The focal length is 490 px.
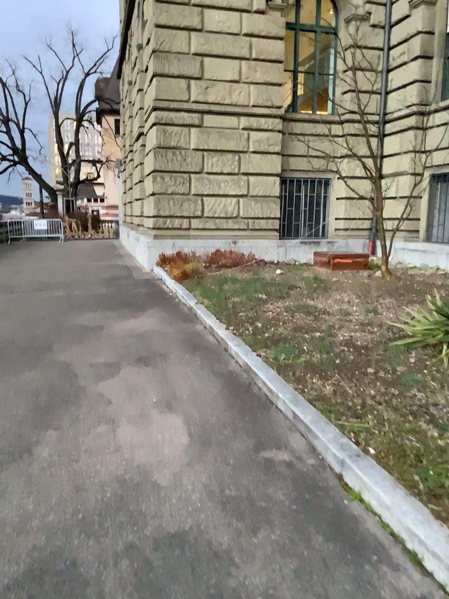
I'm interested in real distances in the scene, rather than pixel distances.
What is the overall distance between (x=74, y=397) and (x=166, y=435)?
0.98 m

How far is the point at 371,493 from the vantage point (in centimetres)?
238

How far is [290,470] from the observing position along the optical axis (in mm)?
2754

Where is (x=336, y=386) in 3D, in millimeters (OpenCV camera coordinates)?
(861, 708, 3764)

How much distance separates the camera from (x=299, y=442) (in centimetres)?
308

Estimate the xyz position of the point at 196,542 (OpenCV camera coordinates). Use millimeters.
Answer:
(-118, 1089, 2158)

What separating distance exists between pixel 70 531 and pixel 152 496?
0.43 meters

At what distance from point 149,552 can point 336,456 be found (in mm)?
1150

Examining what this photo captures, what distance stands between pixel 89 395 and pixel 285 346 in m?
1.87

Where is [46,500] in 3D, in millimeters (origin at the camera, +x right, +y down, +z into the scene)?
(-878, 1032, 2459)

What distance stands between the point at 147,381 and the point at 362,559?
7.91 feet

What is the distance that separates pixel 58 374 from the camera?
4.25 metres

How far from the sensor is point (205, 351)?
16.3 feet

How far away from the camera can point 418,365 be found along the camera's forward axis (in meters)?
4.14

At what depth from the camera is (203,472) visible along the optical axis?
272 cm

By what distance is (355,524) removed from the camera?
7.58 ft

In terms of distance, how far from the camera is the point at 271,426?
131 inches

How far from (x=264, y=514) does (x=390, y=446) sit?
95cm
